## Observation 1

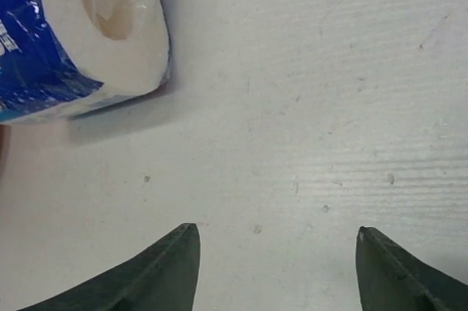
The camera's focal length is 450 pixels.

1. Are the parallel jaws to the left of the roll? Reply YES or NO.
NO
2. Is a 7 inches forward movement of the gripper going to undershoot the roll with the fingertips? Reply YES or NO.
NO
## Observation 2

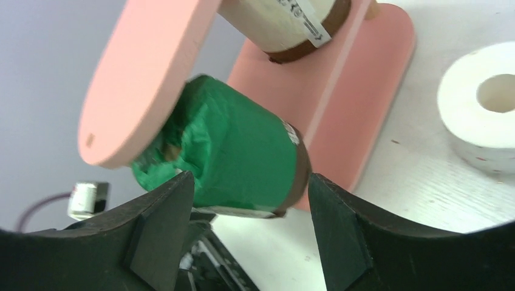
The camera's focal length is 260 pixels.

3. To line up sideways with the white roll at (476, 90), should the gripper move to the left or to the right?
right
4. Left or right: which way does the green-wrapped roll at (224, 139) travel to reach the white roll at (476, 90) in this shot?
right
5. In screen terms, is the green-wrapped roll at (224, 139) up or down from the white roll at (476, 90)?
down
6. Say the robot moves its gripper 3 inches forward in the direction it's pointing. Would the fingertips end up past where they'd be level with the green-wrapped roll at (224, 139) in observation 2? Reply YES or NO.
YES
